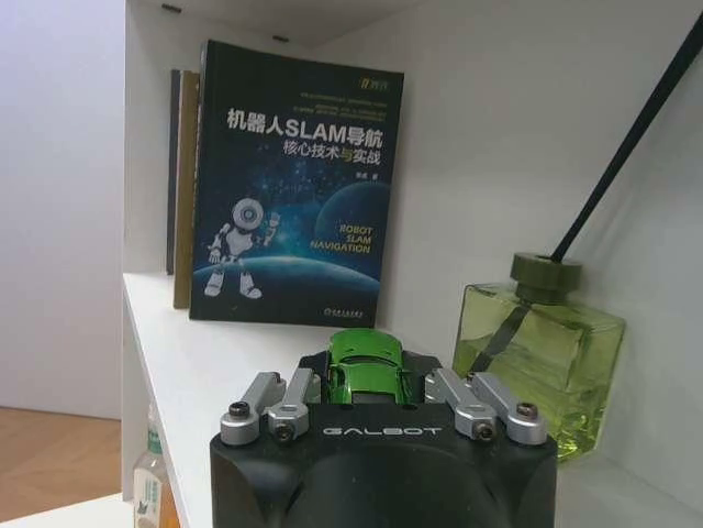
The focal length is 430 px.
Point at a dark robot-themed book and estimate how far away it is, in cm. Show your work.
Position in the image: (299, 134)
Edge pixels: (282, 321), (303, 61)
Span in the image = √((303 − 282)² + (321 − 61)²) = 261 px
Actual span ≈ 23.1 cm
Distance = focal length × actual span ÷ span in the image = 430 × 23.1 ÷ 261 = 38.1 cm
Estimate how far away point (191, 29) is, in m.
0.47
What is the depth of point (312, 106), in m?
0.37
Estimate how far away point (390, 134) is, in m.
0.39
